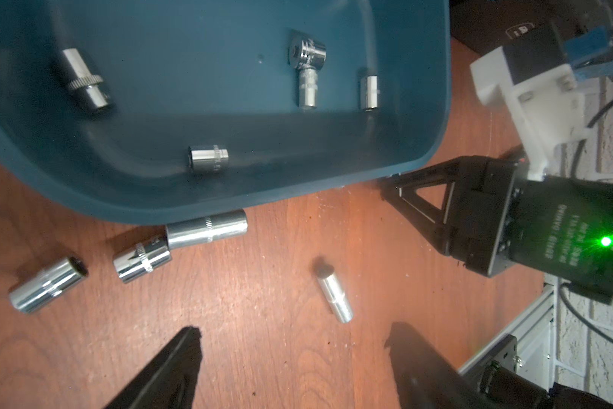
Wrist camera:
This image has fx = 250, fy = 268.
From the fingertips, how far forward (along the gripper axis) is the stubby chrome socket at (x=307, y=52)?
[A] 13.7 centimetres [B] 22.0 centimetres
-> A
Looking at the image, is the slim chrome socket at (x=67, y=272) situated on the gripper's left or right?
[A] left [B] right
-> A
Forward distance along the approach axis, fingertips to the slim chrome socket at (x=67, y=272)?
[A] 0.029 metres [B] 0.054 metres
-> A
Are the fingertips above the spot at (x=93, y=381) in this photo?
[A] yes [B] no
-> A
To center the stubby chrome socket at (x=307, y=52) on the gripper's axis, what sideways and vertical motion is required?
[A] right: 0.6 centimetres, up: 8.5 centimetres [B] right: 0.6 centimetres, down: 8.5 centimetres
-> A
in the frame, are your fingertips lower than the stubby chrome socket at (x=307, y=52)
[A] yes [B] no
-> A
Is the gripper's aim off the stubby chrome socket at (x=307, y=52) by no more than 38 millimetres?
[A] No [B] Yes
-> A
